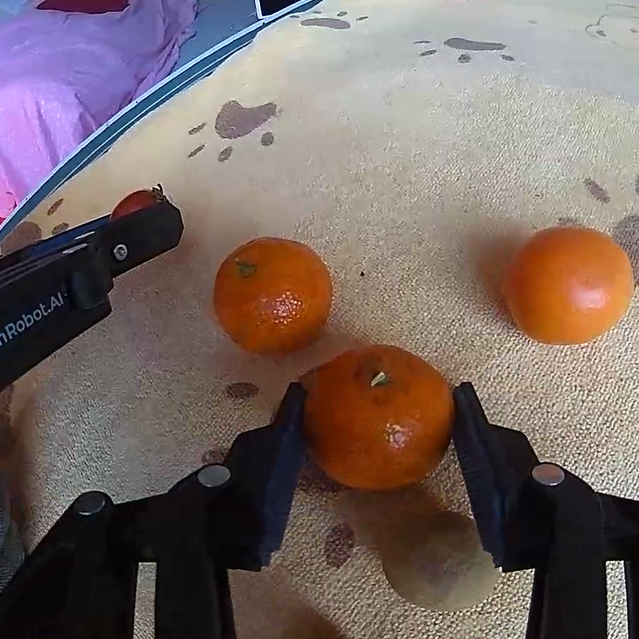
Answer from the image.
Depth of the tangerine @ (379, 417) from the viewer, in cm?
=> approx. 10 cm
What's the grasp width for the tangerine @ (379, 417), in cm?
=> approx. 4 cm
